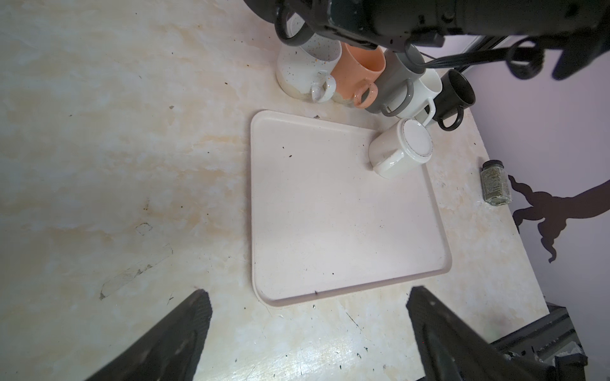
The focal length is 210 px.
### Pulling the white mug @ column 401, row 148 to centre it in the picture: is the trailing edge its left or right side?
right

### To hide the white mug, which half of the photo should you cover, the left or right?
right

